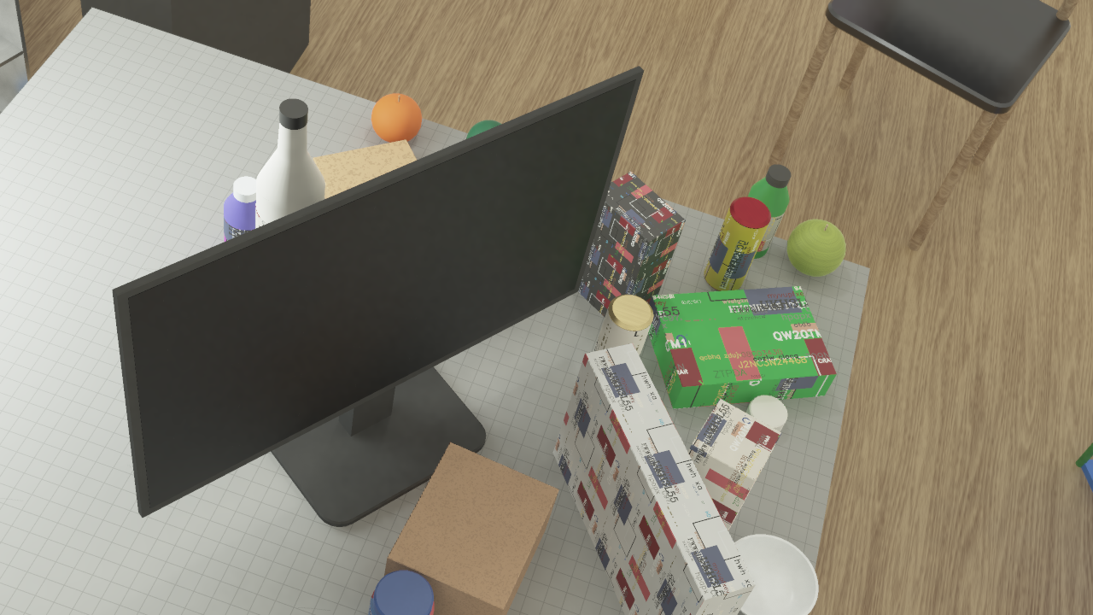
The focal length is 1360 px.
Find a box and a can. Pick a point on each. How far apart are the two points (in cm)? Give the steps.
Box: at (645, 495), depth ≈ 135.5 cm
Can: at (737, 243), depth ≈ 170.7 cm
Difference across the image ≈ 30.2 cm
Depth difference = 170.7 − 135.5 = 35.2 cm
Straight-line distance = √(difference across the image² + depth difference²) = √(30.2² + 35.2²) = 46.4 cm
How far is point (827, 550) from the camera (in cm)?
258.8
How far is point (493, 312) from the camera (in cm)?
152.4
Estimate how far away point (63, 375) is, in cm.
153.4
